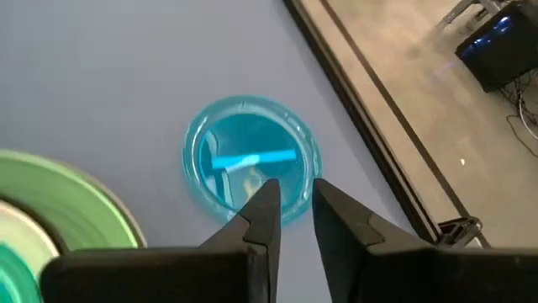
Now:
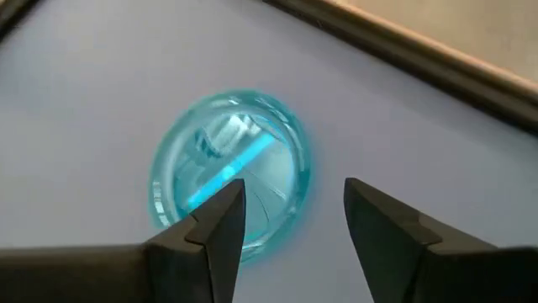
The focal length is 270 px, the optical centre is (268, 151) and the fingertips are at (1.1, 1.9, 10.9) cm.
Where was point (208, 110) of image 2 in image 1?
[253, 107]
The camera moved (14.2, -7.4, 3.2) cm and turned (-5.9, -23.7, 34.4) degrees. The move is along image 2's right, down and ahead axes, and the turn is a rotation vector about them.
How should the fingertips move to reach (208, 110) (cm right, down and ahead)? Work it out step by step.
In image 1: (253, 107)
Lens distortion: small
With the camera's turn undone = (253, 107) rotated by (5.9, 23.7, -34.4) degrees = (329, 60)
Parallax in x = 329 - 208 = 121 px
Pixels from centre = 329 - 268 = 61 px
Depth = (focal length * move right - pixels from centre * move ahead) / parallax = (270 * 14.2 - 61 * 3.2) / 121 = (3834 - 195.2) / 121 = 3638.8 / 121 = 30.1 cm
Right of the camera = (x - centre x) * depth / focal length = (208 - 268) * 30.1 / 270 = -6.7 cm
Down from the camera = (y - centre y) * depth / focal length = (110 - 151) * 30.1 / 270 = -4.6 cm
Offset = (right, down, depth) - fingertips = (-6.7, -4.6, 30.1) - (1.1, 1.9, 10.9) = (-7.8, -6.5, 19.2) cm
Would closing now pinch that exact spot? no
